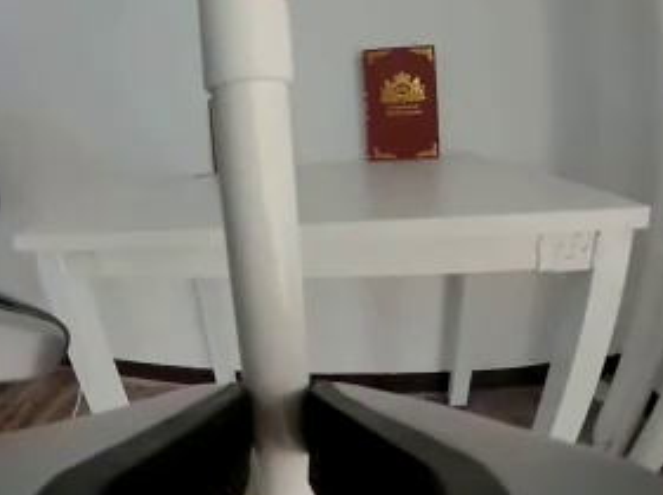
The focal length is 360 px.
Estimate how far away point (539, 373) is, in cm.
92.0
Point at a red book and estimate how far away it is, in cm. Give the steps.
Position in the image: (395, 76)
Edges: (367, 104), (438, 101)
Span in the image = √((438 - 367)² + (104 - 101)²) = 71 px
Physical span ≈ 17.1 cm
Depth = focal length · physical span / span in the image = 360 · 17.1 / 71 = 86.7 cm
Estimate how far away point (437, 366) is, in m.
0.991
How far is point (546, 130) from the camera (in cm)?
78.3
